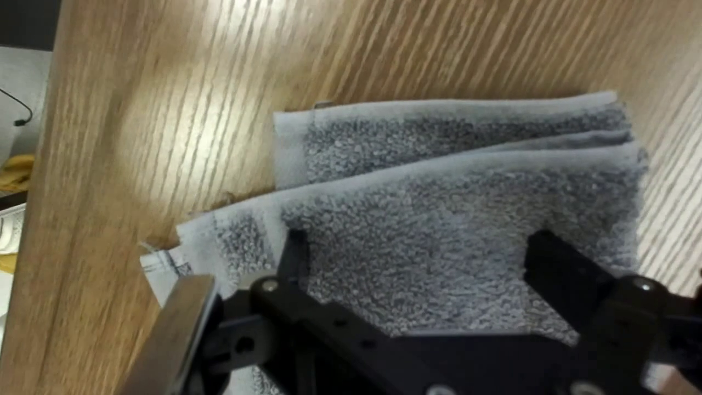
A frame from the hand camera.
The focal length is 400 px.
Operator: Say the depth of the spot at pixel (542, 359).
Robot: Roughly 8.7 cm
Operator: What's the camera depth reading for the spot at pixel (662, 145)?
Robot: Roughly 15.5 cm
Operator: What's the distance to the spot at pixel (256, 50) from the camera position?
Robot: Roughly 15.1 cm
